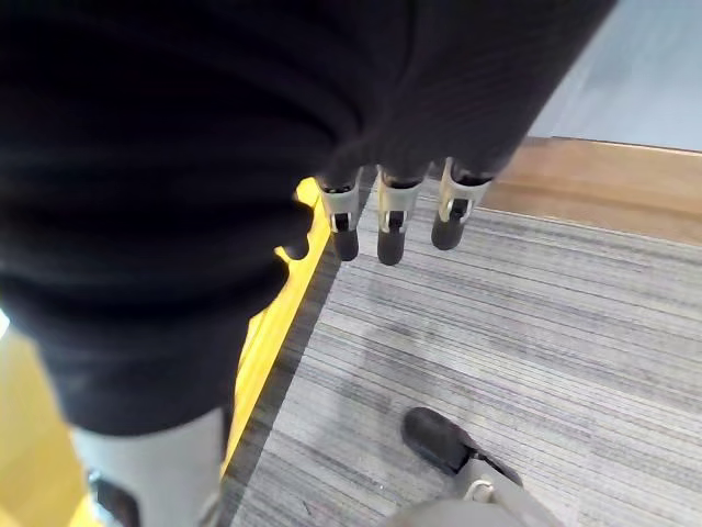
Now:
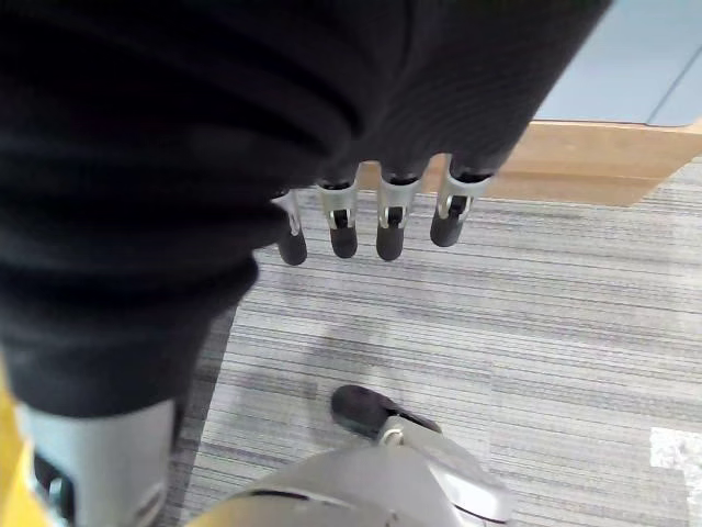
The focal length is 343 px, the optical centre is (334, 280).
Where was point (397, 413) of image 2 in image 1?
[476, 453]
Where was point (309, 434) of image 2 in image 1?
[377, 448]
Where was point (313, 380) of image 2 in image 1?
[387, 393]
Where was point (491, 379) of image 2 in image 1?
[592, 439]
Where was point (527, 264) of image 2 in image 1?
[658, 316]
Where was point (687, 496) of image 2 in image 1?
out of view
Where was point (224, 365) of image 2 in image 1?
[303, 358]
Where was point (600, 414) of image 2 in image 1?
out of view
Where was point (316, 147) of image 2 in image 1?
on the gripper
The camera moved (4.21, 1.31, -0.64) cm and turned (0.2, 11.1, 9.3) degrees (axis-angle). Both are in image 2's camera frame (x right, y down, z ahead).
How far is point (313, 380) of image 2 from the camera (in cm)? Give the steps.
In image 1: (387, 393)
Lens distortion: small
With the camera's turn undone = (387, 393) rotated by (-0.2, -11.1, -9.3) degrees = (338, 388)
Shift in x = 338 − 313 = 25 px
Pixels from centre = 338 − 334 = 4 px
Depth = (focal length × move right − pixels from centre × move ahead) ÷ shift = (343 × 4.21 − 4 × (-0.64)) ÷ 25 = (1444.03 − (-2.56)) ÷ 25 = 1446.59 ÷ 25 = 57.9 cm
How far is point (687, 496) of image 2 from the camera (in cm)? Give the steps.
In image 1: out of view, so can't triangulate
Estimated depth ≈ 45.5 cm
